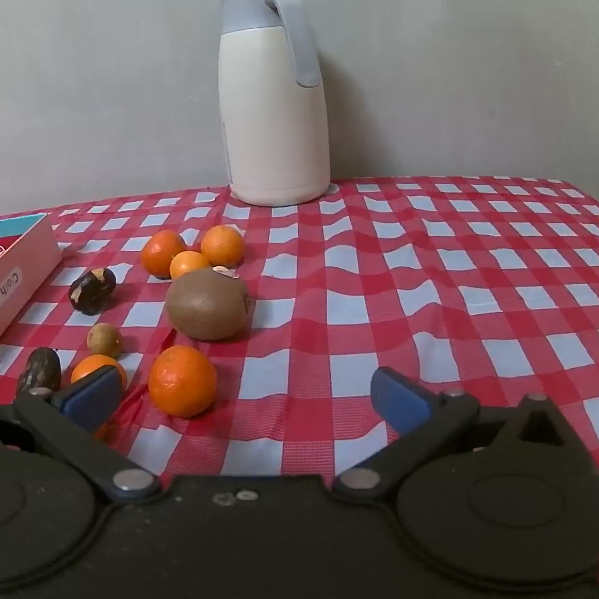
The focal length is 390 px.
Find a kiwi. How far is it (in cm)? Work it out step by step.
Position in the image: (207, 304)
Opposite edges: (168, 290), (248, 320)
Size in the image = sqrt((248 - 168)^2 + (320 - 290)^2) = 85 px
Physical size ≈ 5.8 cm
Depth = focal length * physical size / size in the image = 390 * 5.8 / 85 = 26.6 cm
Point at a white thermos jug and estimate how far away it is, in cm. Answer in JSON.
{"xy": [273, 106], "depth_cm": 38.8}
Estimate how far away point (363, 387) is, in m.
0.208
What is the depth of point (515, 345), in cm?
20.9
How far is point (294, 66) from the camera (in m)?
0.329
